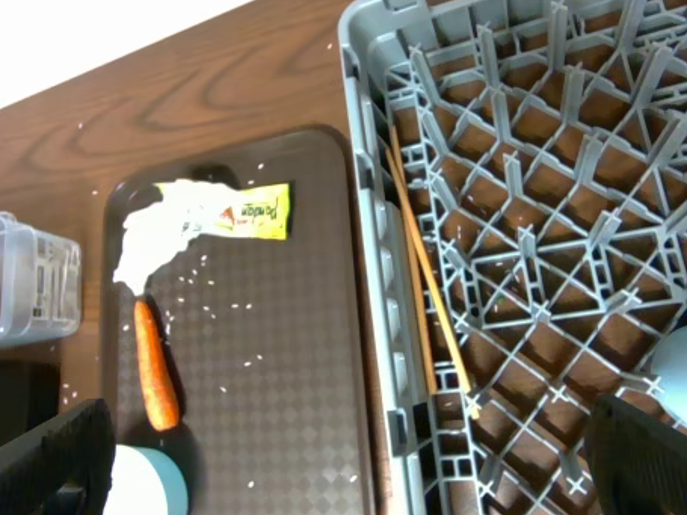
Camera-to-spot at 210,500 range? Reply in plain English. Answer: Measured from the camera, the spot at 210,500 is 46.8 centimetres away.
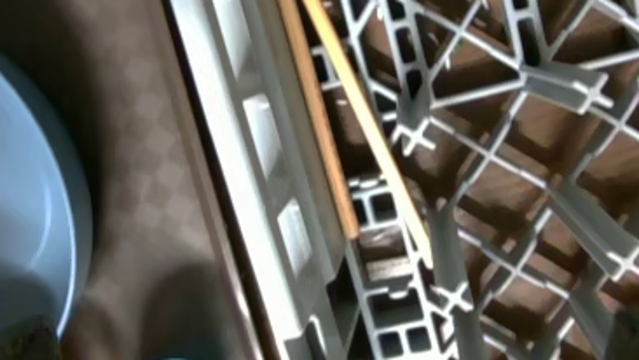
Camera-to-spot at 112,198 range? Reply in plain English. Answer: Measured from the camera, the spot at 112,198 is 29.2 centimetres away.
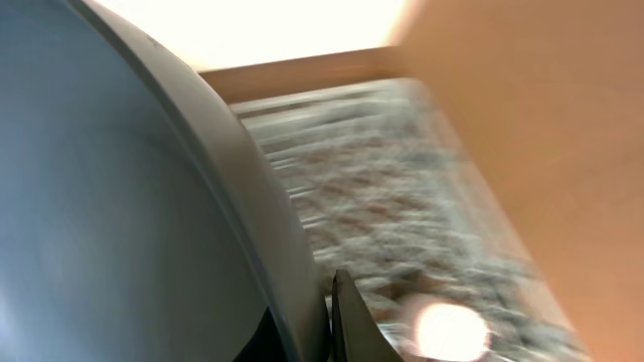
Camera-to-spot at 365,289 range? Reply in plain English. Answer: Measured from the camera, the spot at 365,289 is 44.7 centimetres away.
